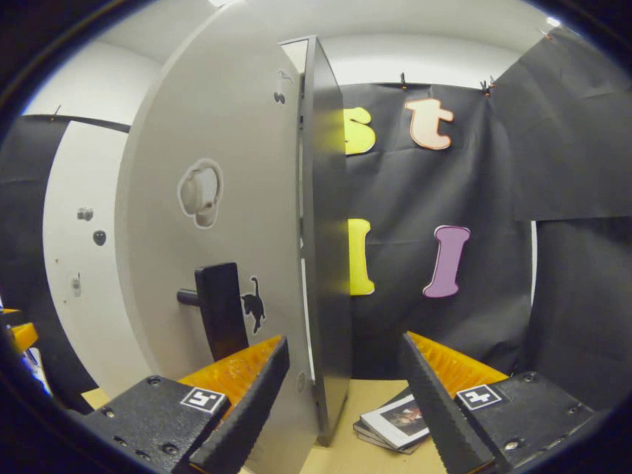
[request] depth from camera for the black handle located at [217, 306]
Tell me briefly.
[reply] 10.7 cm from the camera.
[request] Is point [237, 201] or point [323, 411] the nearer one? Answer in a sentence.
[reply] Point [237, 201] is closer.
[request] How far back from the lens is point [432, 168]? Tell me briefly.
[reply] Depth: 76.2 cm.
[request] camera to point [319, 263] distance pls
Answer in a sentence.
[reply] The camera is 33.6 cm from point [319, 263].
